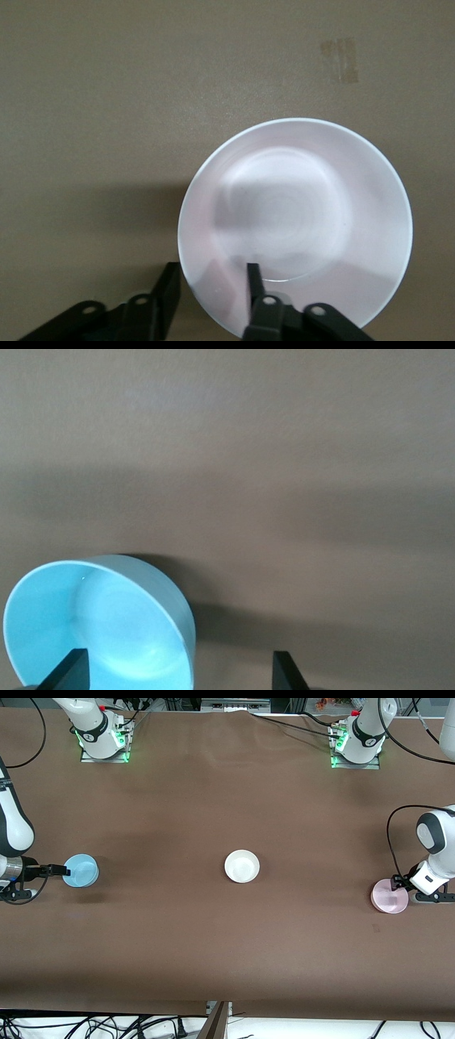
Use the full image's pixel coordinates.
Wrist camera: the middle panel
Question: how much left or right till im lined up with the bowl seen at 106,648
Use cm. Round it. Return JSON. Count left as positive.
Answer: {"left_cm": 6}

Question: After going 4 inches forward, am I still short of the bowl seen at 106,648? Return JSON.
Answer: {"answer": false}

